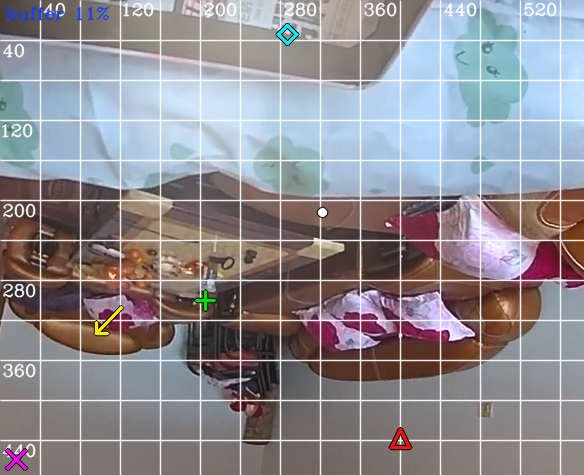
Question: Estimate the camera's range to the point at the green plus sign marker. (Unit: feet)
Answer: About 11.5 ft.

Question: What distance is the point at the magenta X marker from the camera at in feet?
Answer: 11.3 ft or so.

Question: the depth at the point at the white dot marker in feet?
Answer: It's about 4.9 ft away.

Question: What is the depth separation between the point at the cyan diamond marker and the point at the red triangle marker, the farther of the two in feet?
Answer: Something like 9.4 ft.

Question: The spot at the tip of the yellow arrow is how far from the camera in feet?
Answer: 12.0 ft from the camera.

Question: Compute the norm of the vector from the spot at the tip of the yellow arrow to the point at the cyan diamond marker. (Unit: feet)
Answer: Around 12.7 ft, point to point.

